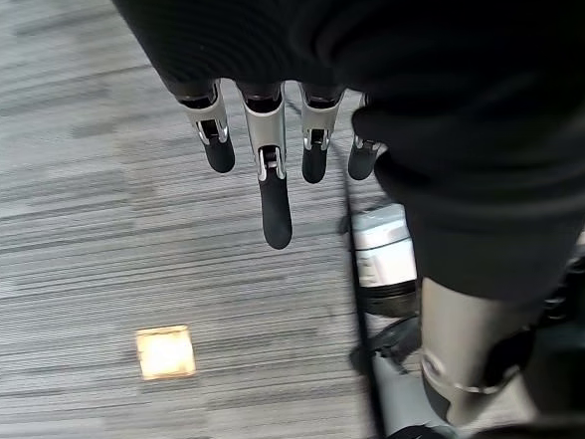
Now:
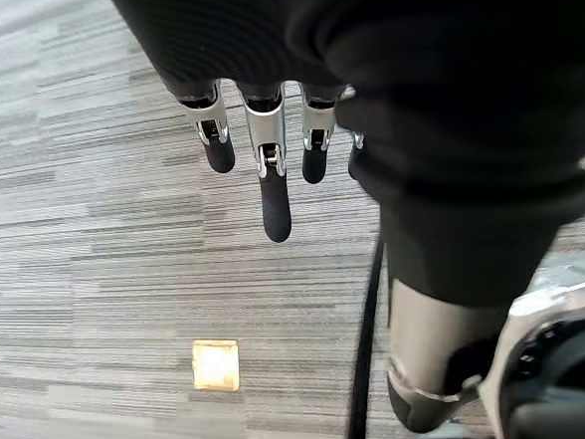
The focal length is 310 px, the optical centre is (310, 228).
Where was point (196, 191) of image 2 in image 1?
[116, 166]
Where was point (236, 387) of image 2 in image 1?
[190, 372]
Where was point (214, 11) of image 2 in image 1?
on the gripper
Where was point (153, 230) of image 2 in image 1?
[70, 215]
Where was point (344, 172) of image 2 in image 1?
hidden
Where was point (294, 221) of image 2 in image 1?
[236, 193]
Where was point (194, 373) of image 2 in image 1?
[141, 365]
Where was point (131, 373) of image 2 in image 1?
[69, 374]
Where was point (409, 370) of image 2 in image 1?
moved
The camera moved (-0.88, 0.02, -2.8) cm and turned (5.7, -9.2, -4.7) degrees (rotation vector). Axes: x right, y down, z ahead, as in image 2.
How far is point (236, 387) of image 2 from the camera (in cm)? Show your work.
Same point in image 1: (190, 372)
Lens distortion: small
Corrected for the turn = (190, 372) rotated by (-5.7, 9.2, 4.7) degrees = (227, 394)
Parallax in x = 227 - 236 = -9 px, too small to triangulate
Depth by eye ≈ 67.3 cm
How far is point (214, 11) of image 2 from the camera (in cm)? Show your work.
Same point in image 1: it moves with the camera, so can't triangulate
Depth by eye ≈ 6.2 cm
